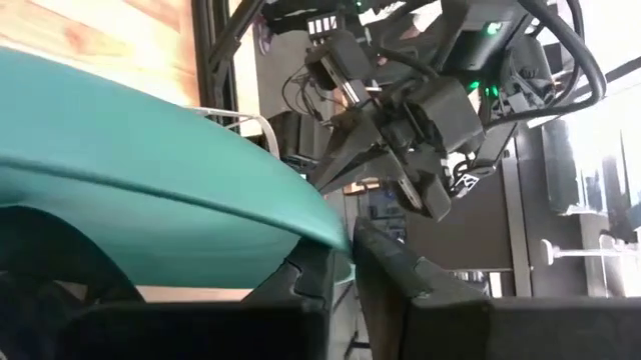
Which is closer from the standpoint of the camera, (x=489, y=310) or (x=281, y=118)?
(x=489, y=310)

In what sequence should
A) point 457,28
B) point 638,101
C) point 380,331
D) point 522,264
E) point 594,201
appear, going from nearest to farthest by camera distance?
point 380,331 → point 457,28 → point 638,101 → point 594,201 → point 522,264

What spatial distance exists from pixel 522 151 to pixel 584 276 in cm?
142.8

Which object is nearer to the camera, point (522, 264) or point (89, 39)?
point (89, 39)

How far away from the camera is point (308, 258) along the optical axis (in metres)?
0.08

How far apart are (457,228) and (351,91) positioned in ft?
12.94

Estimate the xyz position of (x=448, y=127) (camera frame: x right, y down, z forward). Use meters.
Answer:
(0.099, -0.037, 0.248)

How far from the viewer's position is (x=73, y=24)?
0.31 metres

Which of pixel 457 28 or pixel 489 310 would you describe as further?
pixel 457 28

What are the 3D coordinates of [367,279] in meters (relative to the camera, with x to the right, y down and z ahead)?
(0.013, 0.027, 0.085)

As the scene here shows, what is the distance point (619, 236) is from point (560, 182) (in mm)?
713

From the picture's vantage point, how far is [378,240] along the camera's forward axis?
87mm

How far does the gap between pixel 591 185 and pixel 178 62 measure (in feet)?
12.42

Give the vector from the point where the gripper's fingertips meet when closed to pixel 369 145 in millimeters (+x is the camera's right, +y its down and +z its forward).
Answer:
(32, -45, 170)

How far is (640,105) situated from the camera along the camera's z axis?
231.3cm

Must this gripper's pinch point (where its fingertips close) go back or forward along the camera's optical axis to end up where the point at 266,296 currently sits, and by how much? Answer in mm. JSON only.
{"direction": "back", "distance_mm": 50}

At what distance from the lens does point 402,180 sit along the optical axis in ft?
0.98

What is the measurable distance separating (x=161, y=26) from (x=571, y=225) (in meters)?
4.22

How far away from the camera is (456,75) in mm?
292

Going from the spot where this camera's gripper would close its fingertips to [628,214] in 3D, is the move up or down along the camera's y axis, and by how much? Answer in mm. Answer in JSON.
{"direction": "down", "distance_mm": 297}

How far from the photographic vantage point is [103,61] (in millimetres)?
332

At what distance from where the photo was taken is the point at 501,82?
28.8 cm

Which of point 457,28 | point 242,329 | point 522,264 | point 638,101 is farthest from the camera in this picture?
point 522,264

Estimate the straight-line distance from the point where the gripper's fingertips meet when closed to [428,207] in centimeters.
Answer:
21.6

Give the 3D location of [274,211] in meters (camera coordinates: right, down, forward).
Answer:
(-0.010, 0.008, 0.074)

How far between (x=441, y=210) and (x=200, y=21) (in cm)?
43.2

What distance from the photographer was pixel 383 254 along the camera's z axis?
0.08m
